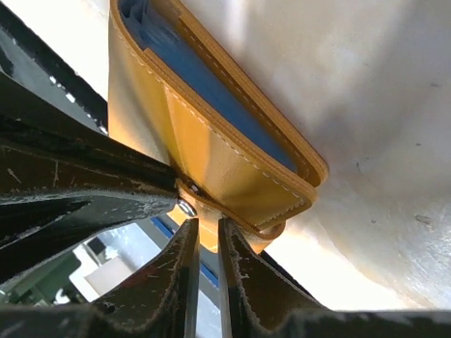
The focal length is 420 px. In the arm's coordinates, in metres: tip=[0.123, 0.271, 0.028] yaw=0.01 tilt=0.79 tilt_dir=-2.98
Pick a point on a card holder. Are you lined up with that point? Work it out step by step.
Card holder: at (216, 140)
Spot straight below the gripper: (212, 223)
Gap right in the image ≈ 0.000 m
Gap up in the image ≈ 0.047 m
Image right, in the arm's axes = (cos(yaw), sin(yaw)) = (cos(0.01), sin(0.01)) = (1.000, 0.010)
Image up, in the arm's axes = (-sin(yaw), cos(yaw)) = (-0.010, 1.000)
Move = gap right × image right + gap up × image up = 0.000 × (1.000, 0.010) + 0.047 × (-0.010, 1.000) = (0.000, 0.047) m
Goal = tip + move = (0.123, 0.271) + (0.000, 0.047) = (0.123, 0.318) m
Length of the move = √(0.000² + 0.047²) = 0.047 m
Lined up (within 0.02 m)? 0.047 ≥ 0.02, so no
